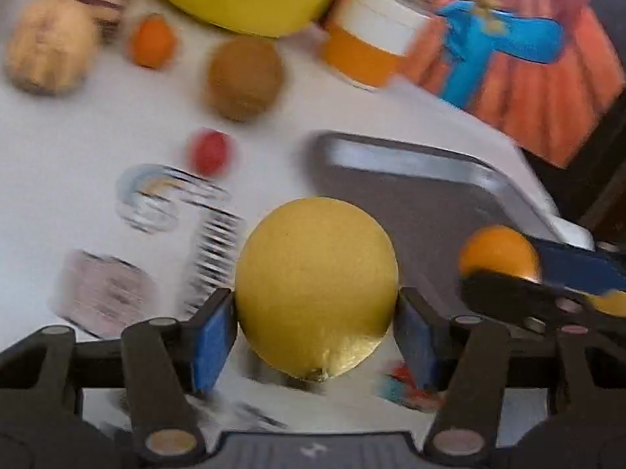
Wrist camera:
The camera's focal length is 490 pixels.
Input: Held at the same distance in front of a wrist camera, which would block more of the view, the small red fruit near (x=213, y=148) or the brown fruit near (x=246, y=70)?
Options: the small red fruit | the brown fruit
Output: the brown fruit
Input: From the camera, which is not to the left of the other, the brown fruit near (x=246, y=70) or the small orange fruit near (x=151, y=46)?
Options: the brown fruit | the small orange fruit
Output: the brown fruit
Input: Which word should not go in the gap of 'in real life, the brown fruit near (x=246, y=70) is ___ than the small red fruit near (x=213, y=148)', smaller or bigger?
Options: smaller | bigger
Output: smaller
